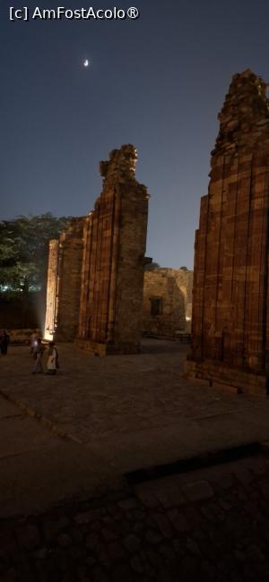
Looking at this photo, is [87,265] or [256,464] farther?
[87,265]

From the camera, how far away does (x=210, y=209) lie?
9594 millimetres

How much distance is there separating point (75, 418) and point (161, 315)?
22855mm

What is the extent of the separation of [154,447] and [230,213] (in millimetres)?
6462

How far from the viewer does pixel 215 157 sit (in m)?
9.59

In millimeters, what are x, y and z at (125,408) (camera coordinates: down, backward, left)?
(2023, -6059, 162)

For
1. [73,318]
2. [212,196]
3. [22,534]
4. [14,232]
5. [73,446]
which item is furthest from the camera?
[14,232]

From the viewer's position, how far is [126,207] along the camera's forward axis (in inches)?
587

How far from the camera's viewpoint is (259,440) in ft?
15.4

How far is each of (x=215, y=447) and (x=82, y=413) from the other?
2281 millimetres

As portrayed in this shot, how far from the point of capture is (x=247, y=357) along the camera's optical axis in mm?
8219

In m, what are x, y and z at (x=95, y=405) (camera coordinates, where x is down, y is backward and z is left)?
(2.02, -6.25, 0.69)

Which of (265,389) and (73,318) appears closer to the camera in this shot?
(265,389)

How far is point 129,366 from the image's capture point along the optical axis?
11.2 meters

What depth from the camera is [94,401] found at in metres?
6.51

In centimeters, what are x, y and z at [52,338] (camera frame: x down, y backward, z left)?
(259, -1941, 451)

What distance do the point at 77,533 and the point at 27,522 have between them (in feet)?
1.41

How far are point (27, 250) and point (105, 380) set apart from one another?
19.1 meters

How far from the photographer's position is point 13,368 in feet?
33.8

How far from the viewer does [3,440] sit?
177 inches

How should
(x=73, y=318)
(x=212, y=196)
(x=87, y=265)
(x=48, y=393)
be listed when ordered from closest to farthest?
(x=48, y=393) < (x=212, y=196) < (x=87, y=265) < (x=73, y=318)

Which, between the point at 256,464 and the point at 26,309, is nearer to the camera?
the point at 256,464

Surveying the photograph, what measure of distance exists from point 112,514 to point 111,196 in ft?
43.3
